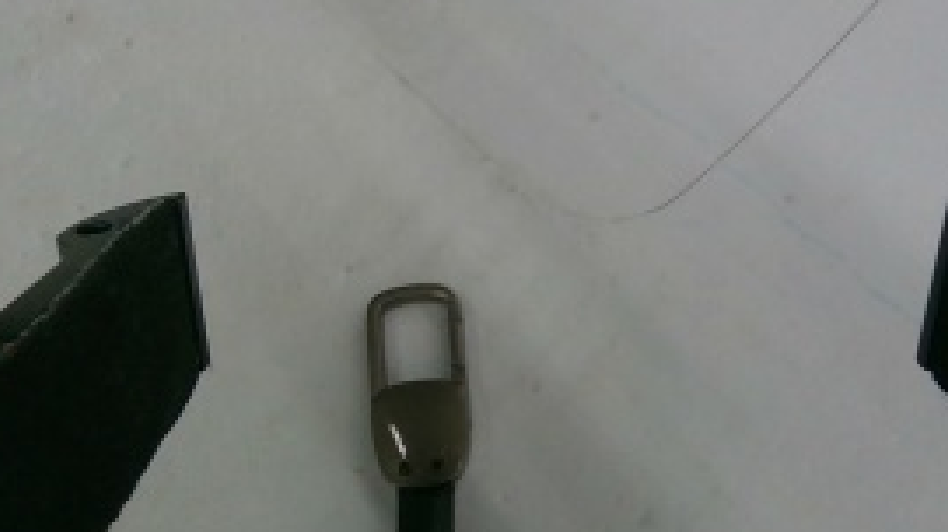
max dimension of the metal clip at (421, 411)	4 cm
the metal clip at (421, 411) physical width	2 cm
the metal clip at (421, 411) z-depth	16 cm
